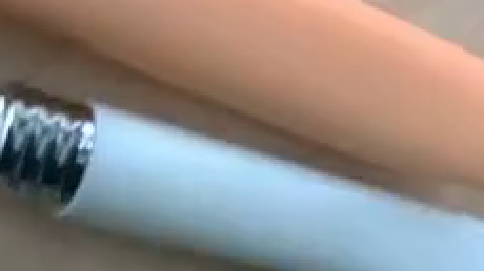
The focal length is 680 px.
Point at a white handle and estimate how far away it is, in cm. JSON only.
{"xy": [179, 190], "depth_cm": 8.4}
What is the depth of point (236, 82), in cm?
8.3
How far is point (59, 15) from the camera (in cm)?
7.2
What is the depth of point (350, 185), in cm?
10.1
